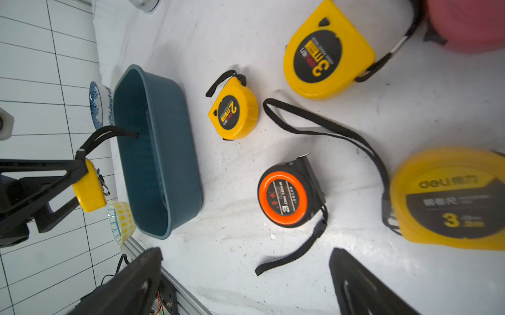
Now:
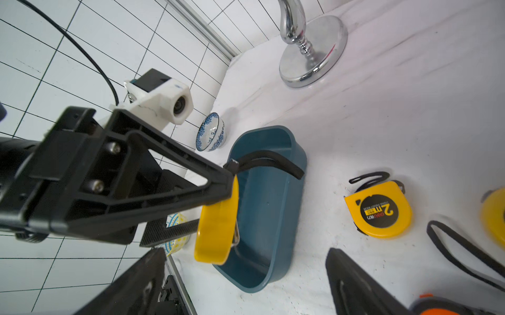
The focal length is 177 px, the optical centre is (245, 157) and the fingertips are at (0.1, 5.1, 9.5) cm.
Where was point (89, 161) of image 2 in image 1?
out of view
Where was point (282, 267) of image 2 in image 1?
[189, 202]
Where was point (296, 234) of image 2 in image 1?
[199, 168]
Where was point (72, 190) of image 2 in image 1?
out of view
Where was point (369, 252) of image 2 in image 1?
[243, 153]
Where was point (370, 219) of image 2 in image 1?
[225, 124]
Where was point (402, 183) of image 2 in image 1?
[243, 75]
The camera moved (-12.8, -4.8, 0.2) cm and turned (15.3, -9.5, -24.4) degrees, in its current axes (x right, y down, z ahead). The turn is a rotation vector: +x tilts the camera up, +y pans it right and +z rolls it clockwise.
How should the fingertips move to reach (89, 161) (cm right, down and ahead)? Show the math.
Match in image 1: out of view, so can't triangulate
Depth by eye ≈ 10.1 cm
Right of the camera = (x - centre x) * depth / focal length = (89 - 245) * 10.1 / 177 = -8.9 cm
Down from the camera = (y - centre y) * depth / focal length = (161 - 157) * 10.1 / 177 = 0.2 cm
Offset = (right, down, depth) - fingertips = (-8.9, 0.2, 10.1) - (0.1, 5.1, 9.5) = (-9.0, -4.9, 0.6) cm
Between the fingers? no
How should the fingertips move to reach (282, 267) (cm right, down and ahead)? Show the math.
Match in image 1: (189, 202)
Lens distortion: small
Without the rotation = (189, 202) rotated by (-15.3, 9.5, 24.4) degrees = (192, 229)
Parallax in x = 192 - 282 = -90 px
Pixels from centre = 192 - 245 = -53 px
Depth = (focal length * move right - pixels from centre * move ahead) / parallax = (177 * (-12.8) - (-53) * 0.2) / (-90) = (-2265.6 - (-10.6)) / (-90) = -2255 / (-90) = 25.1 cm
Right of the camera ≈ 5.3 cm
Down from the camera ≈ 14.6 cm
Offset = (right, down, depth) - fingertips = (5.3, 14.6, 25.1) - (0.1, 5.1, 9.5) = (5.2, 9.5, 15.6) cm
Between the fingers? no
